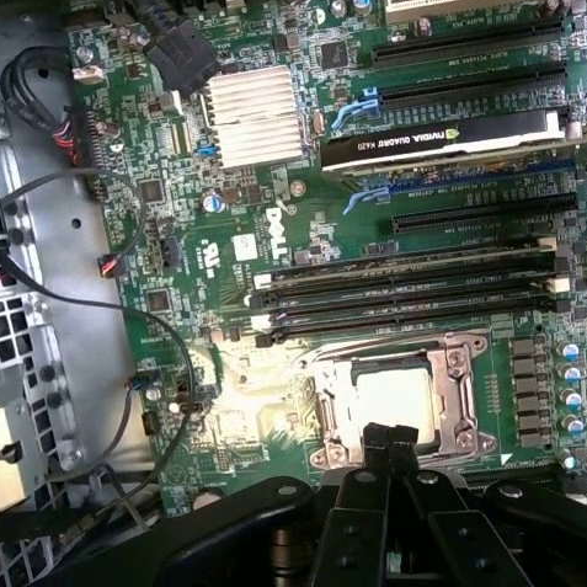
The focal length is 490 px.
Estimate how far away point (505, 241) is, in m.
0.248
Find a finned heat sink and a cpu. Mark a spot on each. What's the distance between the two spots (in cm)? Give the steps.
Finned heat sink: pixel (251, 113), depth ≈ 23.8 cm
Cpu: pixel (395, 398), depth ≈ 25.9 cm
Difference across the image ≈ 16.2 cm
Depth difference = 25.9 - 23.8 = 2.1 cm
Distance = √(difference across the image² + depth difference²) = √(16.2² + 2.1²) = 16.3 cm
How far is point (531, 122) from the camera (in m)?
0.173
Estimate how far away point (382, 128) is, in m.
0.245
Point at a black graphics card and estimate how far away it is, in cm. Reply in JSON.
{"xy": [448, 138], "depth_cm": 17.6}
